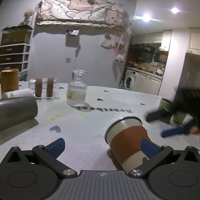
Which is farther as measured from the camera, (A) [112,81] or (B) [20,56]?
(A) [112,81]

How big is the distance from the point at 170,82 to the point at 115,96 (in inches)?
66.88

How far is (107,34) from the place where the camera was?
1.156 metres

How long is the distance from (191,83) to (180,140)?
2.057m

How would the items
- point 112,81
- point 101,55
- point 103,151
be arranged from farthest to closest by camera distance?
point 112,81 → point 101,55 → point 103,151

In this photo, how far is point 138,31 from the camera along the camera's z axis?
2.590 metres

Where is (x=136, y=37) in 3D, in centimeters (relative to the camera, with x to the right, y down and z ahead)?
(106.8, -192.9, 301.1)

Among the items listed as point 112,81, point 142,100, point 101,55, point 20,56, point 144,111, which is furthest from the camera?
point 112,81

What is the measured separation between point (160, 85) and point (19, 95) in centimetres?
227.2

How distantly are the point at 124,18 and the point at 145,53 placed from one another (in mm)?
2344

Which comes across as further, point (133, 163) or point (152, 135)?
point (152, 135)

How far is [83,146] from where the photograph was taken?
22.0cm

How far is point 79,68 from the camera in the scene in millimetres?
1244

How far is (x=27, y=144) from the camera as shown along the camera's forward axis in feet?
0.606

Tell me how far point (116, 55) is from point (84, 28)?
49.3 cm

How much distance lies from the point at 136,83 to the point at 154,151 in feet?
9.523

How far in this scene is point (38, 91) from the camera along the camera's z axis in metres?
0.391

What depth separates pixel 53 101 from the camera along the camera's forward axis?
40.8 centimetres

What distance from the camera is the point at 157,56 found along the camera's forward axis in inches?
106.47

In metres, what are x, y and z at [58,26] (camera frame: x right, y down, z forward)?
(-0.440, -0.811, 0.998)

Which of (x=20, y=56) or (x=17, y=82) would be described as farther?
(x=20, y=56)

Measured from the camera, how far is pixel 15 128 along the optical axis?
21.8cm

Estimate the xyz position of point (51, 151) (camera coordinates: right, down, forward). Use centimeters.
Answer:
(-5.0, 5.1, 10.0)
